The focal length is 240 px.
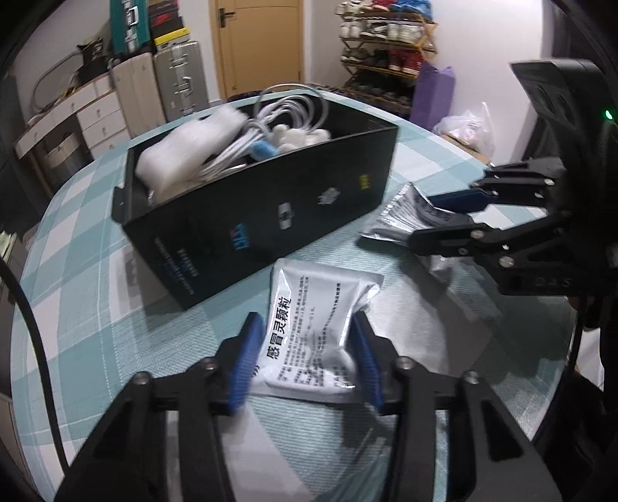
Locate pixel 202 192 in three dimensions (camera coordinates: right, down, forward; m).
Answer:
(-0.046, -0.028, 0.093)

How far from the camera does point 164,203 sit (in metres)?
0.085

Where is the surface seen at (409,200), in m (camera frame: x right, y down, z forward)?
(0.077, -0.043, 0.165)

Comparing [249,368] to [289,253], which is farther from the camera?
[289,253]

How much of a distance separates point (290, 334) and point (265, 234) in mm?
58

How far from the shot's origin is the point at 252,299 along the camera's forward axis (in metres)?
0.141

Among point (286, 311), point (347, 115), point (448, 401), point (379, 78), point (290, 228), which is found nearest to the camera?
point (448, 401)

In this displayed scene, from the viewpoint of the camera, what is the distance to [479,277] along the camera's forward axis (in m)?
0.149

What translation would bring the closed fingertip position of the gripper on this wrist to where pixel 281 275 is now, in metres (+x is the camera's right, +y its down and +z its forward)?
(-0.015, -0.024, 0.005)

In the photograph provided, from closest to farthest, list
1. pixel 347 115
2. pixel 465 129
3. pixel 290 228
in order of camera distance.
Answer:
pixel 290 228 < pixel 347 115 < pixel 465 129

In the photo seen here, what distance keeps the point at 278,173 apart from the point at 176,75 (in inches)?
70.61

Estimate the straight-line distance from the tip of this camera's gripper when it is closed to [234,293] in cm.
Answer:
4.9

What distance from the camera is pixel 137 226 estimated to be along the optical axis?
81 millimetres

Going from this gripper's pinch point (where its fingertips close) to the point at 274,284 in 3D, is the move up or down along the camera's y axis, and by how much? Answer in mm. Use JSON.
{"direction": "up", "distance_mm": 19}

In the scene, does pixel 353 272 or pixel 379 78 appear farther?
pixel 379 78

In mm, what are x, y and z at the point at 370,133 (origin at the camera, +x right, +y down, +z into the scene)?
(39, -76, 129)

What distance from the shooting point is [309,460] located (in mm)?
83

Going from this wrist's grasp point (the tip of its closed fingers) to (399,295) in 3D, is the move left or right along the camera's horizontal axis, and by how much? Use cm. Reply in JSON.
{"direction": "right", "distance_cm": 5.8}

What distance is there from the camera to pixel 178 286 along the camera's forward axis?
0.118 metres

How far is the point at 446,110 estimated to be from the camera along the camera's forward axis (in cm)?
106.5

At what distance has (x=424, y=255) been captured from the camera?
143 mm

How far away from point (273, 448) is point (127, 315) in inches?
5.05

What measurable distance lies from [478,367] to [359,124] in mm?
195

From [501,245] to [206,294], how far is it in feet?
0.560

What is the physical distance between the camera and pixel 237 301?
0.459 ft

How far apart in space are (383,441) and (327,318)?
73 millimetres

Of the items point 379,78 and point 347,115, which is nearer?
point 347,115
